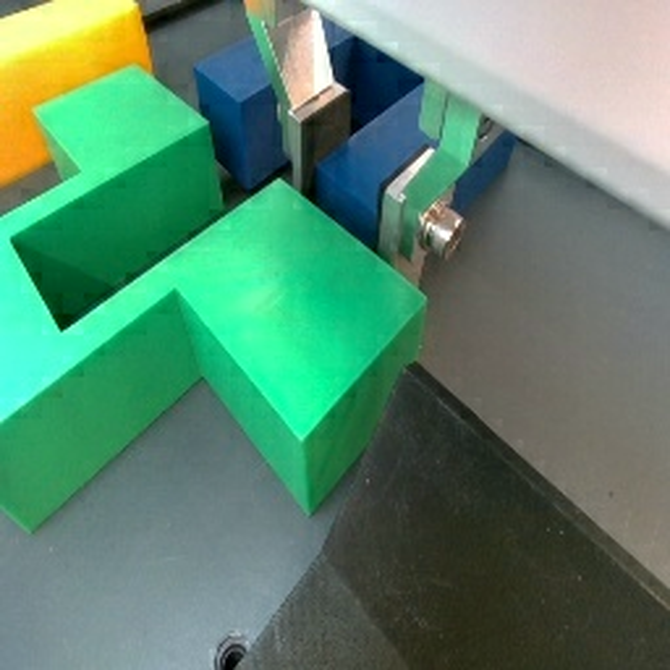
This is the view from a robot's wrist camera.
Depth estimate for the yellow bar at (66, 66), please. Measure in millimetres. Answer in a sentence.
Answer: The yellow bar at (66, 66) lies at roughly 188 mm from the camera.
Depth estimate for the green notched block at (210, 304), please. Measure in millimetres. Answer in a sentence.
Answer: The green notched block at (210, 304) lies at roughly 106 mm from the camera.
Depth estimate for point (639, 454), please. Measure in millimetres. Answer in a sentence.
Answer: Point (639, 454) lies at roughly 116 mm from the camera.
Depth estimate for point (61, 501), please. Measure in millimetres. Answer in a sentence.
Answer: Point (61, 501) lies at roughly 111 mm from the camera.
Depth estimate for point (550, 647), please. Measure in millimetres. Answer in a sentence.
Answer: Point (550, 647) lies at roughly 70 mm from the camera.
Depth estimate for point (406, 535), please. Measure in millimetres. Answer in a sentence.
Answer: Point (406, 535) lies at roughly 85 mm from the camera.
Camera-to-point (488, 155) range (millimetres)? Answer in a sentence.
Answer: In this image, the depth of point (488, 155) is roughly 170 mm.
